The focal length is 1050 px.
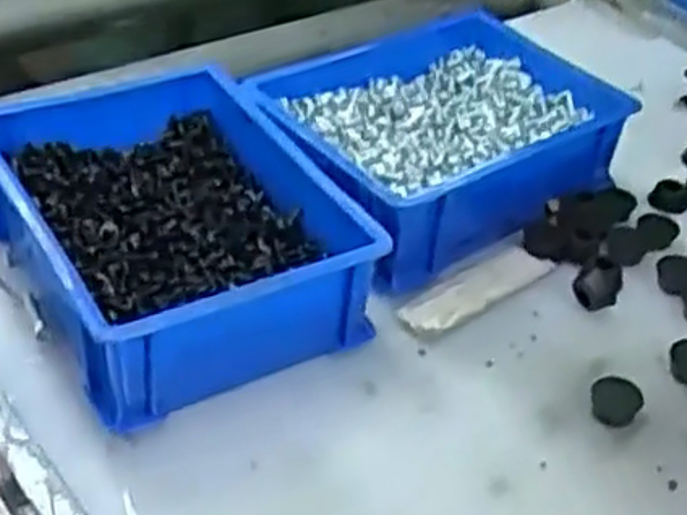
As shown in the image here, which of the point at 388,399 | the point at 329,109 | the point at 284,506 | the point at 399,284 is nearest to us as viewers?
the point at 284,506

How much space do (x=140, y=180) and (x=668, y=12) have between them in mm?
504

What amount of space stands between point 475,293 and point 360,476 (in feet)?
0.456

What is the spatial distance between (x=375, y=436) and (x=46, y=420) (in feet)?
0.485

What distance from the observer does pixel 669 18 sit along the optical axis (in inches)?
34.07

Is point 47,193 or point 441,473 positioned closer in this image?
point 441,473

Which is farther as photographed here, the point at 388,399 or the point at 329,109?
the point at 329,109

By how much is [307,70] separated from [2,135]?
0.585ft

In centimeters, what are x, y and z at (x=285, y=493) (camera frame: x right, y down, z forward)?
(-2.4, 10.1, 44.9)

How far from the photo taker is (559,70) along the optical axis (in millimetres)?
661

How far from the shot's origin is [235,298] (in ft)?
1.485

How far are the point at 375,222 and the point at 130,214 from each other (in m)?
0.140

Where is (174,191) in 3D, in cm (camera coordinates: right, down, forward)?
(-9.2, -3.6, 57.5)

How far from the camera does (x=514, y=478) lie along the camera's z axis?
1.520 ft

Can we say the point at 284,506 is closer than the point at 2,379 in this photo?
Yes

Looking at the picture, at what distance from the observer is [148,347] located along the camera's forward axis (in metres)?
0.447

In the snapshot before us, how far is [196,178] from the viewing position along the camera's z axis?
580mm

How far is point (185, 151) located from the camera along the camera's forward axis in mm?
594

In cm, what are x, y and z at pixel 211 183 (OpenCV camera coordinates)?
(-7.2, -4.0, 57.7)

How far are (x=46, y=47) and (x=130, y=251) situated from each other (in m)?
0.378

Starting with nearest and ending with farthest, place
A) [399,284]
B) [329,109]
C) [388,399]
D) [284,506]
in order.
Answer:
[284,506], [388,399], [399,284], [329,109]

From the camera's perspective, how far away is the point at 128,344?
1.450ft

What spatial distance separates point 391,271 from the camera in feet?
1.770
